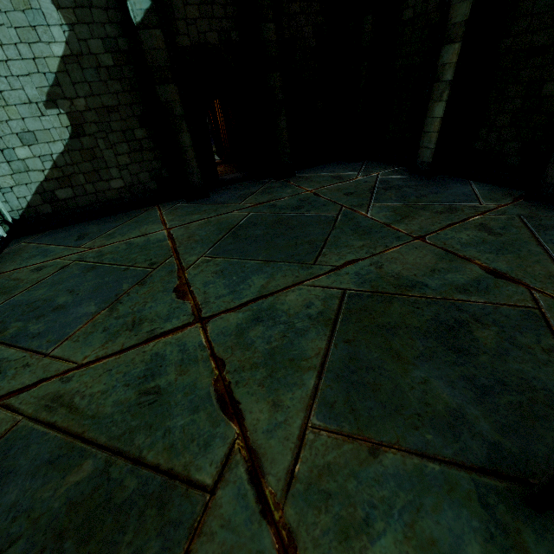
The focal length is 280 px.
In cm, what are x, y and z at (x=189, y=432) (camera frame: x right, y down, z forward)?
(-86, 152, 270)

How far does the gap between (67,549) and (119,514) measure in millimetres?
366

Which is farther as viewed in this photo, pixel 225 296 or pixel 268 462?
pixel 225 296

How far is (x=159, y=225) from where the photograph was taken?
7.44 metres

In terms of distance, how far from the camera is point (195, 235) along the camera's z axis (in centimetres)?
661

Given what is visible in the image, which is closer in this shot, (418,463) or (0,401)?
(418,463)

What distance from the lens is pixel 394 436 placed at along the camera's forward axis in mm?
2465

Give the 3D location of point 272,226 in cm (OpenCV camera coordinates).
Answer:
(-11, -120, 657)

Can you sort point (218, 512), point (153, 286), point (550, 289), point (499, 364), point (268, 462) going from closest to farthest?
point (218, 512)
point (268, 462)
point (499, 364)
point (550, 289)
point (153, 286)

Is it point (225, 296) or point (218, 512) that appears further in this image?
point (225, 296)

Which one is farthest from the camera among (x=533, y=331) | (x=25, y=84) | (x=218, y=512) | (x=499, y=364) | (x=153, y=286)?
(x=25, y=84)

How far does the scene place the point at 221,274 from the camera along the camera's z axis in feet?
16.5

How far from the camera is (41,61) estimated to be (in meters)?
6.86

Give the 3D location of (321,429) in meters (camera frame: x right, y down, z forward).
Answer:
(0.42, 1.43, 2.58)

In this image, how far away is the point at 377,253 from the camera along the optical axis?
199 inches

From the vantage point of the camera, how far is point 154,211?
847 centimetres

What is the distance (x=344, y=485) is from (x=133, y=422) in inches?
83.2

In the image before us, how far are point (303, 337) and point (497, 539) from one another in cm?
227

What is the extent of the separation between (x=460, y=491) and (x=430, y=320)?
6.21 ft

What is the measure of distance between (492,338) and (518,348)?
0.24 meters

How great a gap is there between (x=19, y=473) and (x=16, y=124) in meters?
8.50

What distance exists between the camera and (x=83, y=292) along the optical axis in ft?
16.6

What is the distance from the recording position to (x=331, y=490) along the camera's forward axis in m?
2.19
